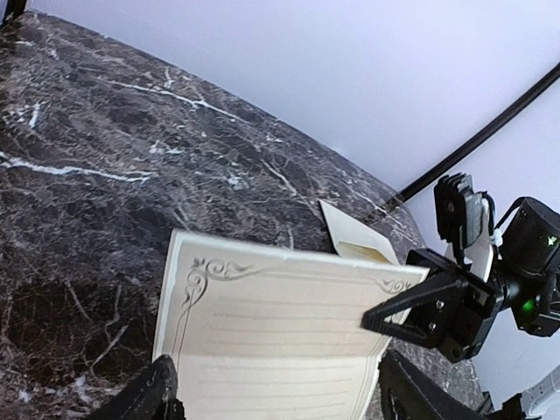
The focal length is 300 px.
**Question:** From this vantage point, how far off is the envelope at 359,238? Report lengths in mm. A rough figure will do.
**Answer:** About 525mm

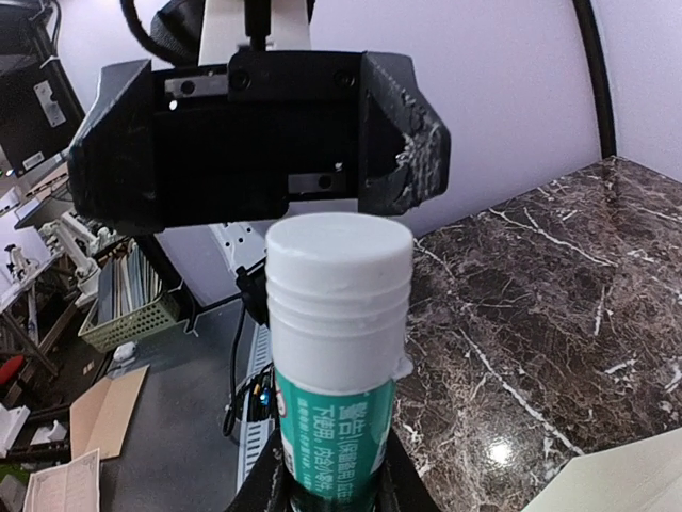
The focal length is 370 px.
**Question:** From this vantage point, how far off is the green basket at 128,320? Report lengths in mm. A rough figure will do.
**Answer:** About 728mm

